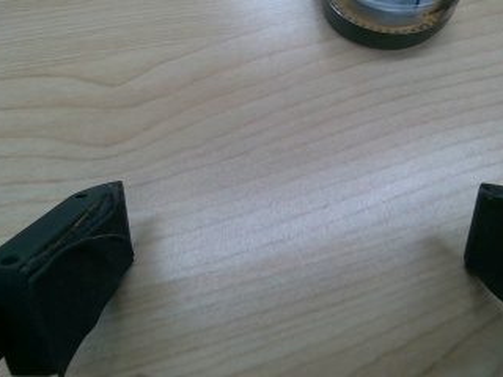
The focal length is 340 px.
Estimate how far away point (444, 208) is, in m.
0.102
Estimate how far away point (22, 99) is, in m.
0.119
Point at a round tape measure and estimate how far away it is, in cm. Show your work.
Position in the image: (384, 24)
Opposite edges: (332, 25), (442, 25)
Span in the image = 442 − 332 = 110 px
True span ≈ 4.0 cm
Depth = focal length × true span ÷ span in the image = 340 × 4.0 ÷ 110 = 12.4 cm
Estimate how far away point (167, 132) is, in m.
0.113
